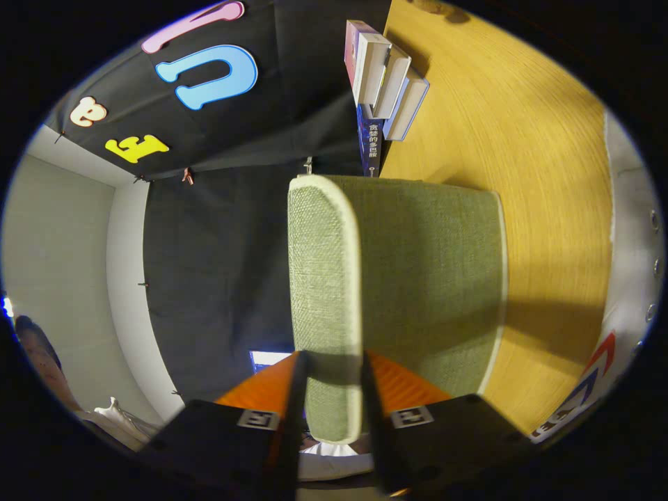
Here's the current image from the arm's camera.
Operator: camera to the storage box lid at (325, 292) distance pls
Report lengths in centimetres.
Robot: Around 12.9 centimetres.
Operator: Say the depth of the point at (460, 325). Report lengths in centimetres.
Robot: Around 15.0 centimetres.
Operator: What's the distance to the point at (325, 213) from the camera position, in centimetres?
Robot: Around 13.0 centimetres.
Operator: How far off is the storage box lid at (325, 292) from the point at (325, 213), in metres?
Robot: Around 0.052 metres.
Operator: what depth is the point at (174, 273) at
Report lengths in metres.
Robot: Around 1.020 metres.
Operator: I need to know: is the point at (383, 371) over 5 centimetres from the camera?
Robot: Yes.
